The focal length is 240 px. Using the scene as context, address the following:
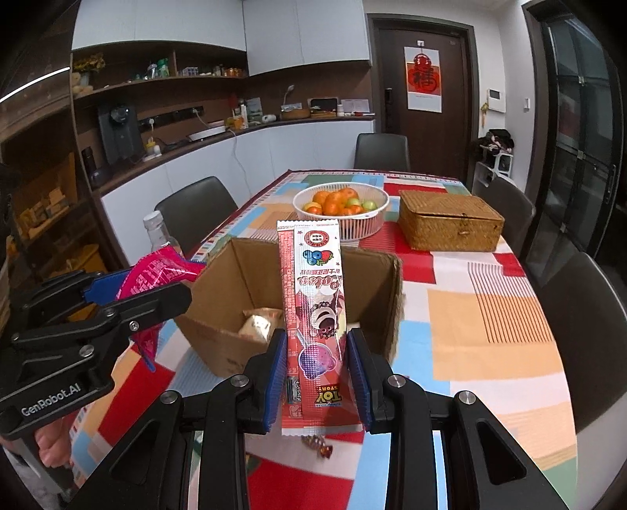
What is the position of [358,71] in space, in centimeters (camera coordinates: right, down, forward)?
(36.1, -172.7, 154.7)

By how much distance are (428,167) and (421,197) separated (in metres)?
1.977

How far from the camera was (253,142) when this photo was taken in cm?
164.5

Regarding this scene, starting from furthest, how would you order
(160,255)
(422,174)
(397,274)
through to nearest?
(422,174) → (397,274) → (160,255)

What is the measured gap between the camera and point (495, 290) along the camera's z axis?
1.301 feet

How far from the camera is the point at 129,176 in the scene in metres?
0.753

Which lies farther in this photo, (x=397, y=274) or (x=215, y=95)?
(x=215, y=95)

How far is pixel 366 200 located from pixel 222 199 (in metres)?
0.645

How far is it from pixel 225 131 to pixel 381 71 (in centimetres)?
149.4

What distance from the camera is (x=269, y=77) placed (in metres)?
1.724

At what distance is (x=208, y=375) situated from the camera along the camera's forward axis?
0.319m

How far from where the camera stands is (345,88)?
168.1 cm

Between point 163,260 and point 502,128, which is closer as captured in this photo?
point 163,260

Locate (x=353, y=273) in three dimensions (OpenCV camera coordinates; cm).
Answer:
(4.5, 0.3, 29.6)

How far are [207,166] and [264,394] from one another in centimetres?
148.0

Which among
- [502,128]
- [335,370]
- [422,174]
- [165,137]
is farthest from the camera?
[502,128]

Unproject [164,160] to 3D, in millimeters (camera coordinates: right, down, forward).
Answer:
(-753, -543, 927)

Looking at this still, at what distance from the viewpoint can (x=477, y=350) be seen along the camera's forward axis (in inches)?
11.99

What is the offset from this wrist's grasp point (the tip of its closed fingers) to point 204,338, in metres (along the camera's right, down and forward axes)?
(-0.118, 0.034, 0.096)

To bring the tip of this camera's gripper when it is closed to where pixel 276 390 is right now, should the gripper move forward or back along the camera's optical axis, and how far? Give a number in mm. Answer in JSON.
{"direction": "back", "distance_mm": 49}

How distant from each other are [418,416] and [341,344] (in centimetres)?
5.7

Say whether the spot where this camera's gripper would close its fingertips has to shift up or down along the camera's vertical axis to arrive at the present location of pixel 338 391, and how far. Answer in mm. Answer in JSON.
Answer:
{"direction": "down", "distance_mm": 20}

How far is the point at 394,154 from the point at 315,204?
116.2cm

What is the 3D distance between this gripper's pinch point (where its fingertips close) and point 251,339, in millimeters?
81

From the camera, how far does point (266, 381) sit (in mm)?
76

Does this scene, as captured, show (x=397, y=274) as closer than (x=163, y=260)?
No

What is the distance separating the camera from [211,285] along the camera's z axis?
11.74 inches
